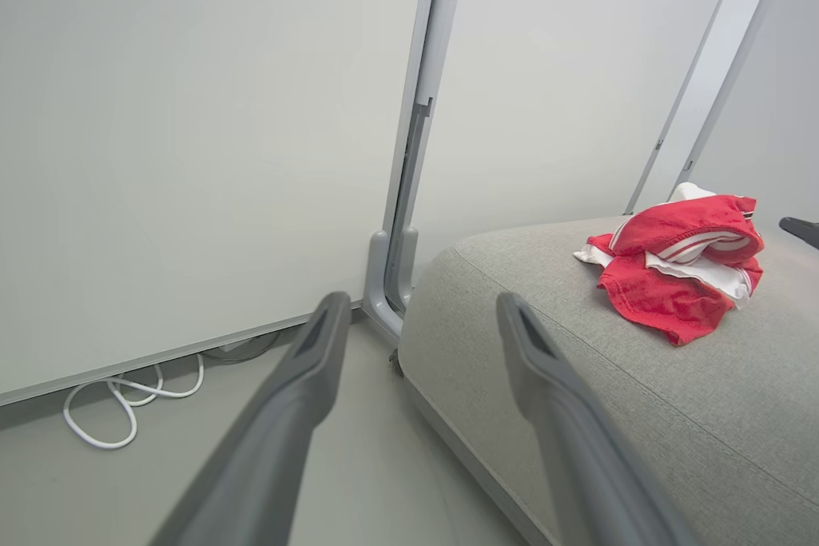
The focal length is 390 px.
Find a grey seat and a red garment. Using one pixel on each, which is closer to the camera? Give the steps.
Grey seat: pixel (761, 412), depth ≈ 32.6 cm
Red garment: pixel (683, 230), depth ≈ 40.8 cm
Depths: 32.6 < 40.8
Closer: grey seat
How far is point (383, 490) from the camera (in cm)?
57.2
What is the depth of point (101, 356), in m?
0.557
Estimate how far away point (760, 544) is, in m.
0.279
